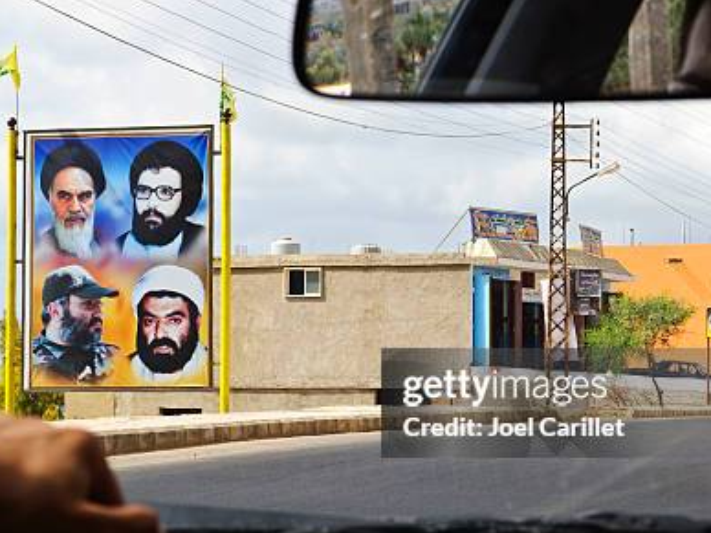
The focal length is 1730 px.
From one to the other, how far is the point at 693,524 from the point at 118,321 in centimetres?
2957

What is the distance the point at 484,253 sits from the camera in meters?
55.3

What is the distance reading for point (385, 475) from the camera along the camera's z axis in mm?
17594

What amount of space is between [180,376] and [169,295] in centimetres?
151

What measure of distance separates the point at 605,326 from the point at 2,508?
65543 millimetres

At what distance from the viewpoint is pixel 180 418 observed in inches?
983

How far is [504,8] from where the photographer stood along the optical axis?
2.79m

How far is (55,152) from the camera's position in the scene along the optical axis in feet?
106

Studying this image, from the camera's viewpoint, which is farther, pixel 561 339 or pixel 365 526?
pixel 561 339

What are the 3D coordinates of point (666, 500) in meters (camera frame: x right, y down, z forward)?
(2.65, 2.00, 14.93)

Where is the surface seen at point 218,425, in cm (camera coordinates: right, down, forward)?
(-180, 210, 2282)

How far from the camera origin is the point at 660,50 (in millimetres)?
2723

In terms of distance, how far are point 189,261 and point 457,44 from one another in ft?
96.5

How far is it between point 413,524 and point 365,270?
151ft

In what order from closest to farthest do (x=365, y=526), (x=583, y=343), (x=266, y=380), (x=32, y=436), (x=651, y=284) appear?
(x=32, y=436), (x=365, y=526), (x=266, y=380), (x=583, y=343), (x=651, y=284)

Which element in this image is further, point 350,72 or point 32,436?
point 350,72

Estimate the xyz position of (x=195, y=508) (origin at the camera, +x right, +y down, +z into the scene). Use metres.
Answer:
(-0.34, 0.51, 3.63)

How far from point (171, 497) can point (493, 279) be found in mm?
38498

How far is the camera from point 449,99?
2.96 meters

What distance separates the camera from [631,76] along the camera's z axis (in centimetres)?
280

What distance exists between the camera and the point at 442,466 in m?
19.1

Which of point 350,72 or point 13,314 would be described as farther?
point 13,314

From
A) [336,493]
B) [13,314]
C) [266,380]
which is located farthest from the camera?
[266,380]
